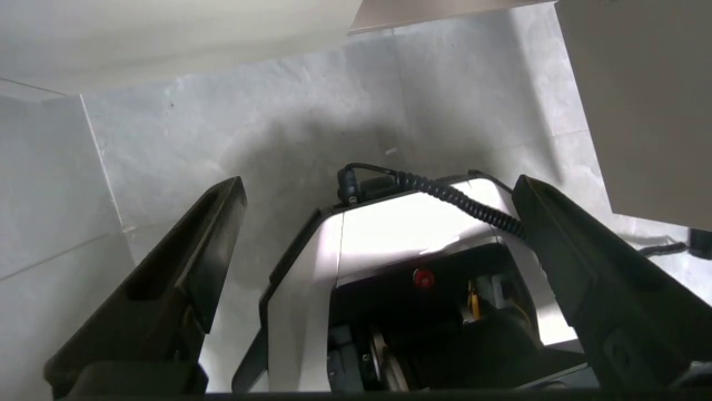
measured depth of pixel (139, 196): 62.6 centimetres
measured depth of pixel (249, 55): 44.8 centimetres
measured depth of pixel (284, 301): 47.1 centimetres
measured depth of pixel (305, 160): 66.6 centimetres
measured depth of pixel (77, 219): 53.4 centimetres
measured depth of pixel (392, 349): 46.0 centimetres
